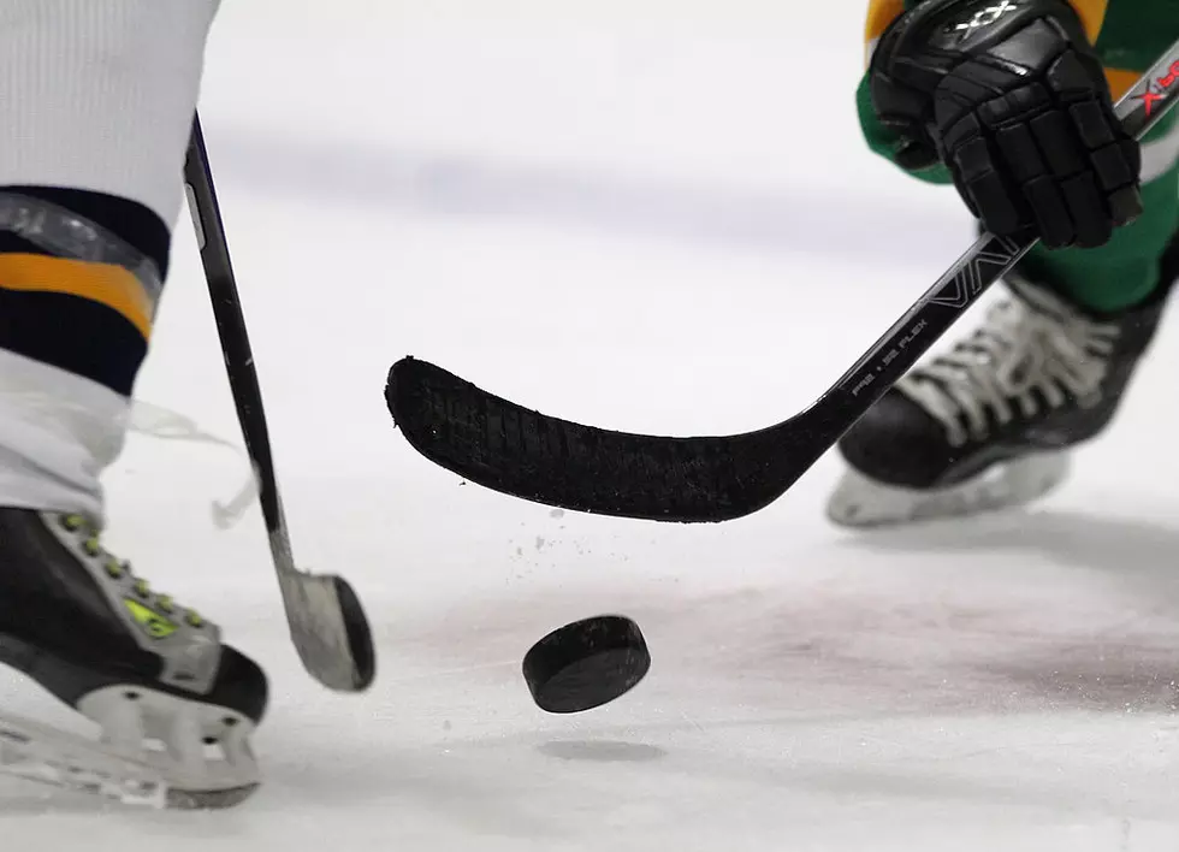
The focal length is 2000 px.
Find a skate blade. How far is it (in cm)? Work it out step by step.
Position in the image: (949, 501)
Edge pixels: (827, 513), (1067, 472)
Apparent size = sqrt((1067 - 827)^2 + (513 - 472)^2) = 243 px
True size ≈ 20.5 cm
Distance = focal length * true size / apparent size = 2000 * 20.5 / 243 = 168.7 cm
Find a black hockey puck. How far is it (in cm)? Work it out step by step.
Position in the image: (586, 663)
Edge pixels: (528, 686), (645, 640)
Apparent size = sqrt((645 - 528)^2 + (686 - 640)^2) = 126 px
True size ≈ 7.3 cm
Distance = focal length * true size / apparent size = 2000 * 7.3 / 126 = 115.9 cm
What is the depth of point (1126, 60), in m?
1.510
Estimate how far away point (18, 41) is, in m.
1.094
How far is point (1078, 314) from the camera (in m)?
1.652
